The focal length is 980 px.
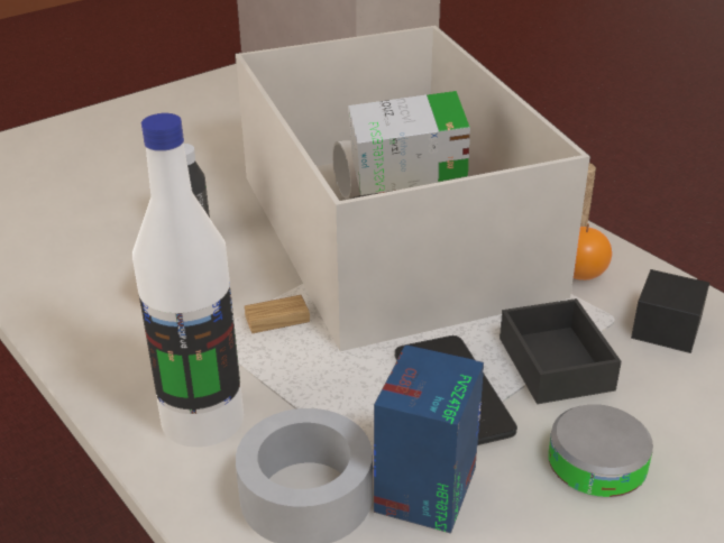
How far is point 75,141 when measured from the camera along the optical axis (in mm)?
1374

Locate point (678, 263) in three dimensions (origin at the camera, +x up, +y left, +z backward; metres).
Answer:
(0.020, -0.755, -2.346)

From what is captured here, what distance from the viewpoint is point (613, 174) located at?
106.59 inches

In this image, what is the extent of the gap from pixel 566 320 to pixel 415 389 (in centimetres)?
30.0

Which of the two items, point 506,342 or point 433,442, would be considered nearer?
point 433,442

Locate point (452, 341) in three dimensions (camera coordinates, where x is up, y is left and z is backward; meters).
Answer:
(-0.070, -0.091, -0.979)

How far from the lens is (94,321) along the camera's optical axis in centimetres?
103.0

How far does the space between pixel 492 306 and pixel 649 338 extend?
0.160 meters

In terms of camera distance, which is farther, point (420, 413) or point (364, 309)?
point (364, 309)

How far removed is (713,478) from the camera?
0.839 m

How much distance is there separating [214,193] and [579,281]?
1.549 ft

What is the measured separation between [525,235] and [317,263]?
0.695 ft

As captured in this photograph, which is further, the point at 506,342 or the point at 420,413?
the point at 506,342

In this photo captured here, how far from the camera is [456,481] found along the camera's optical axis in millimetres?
762

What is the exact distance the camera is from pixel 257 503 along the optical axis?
769 millimetres

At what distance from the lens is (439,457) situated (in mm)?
744

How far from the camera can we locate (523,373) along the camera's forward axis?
3.077 feet

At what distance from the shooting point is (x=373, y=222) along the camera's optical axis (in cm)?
91.0

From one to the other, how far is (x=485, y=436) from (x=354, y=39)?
22.43 inches

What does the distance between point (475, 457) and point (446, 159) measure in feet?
1.220

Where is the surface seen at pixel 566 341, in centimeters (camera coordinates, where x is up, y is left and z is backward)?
(-7.0, -20.5, -98.6)
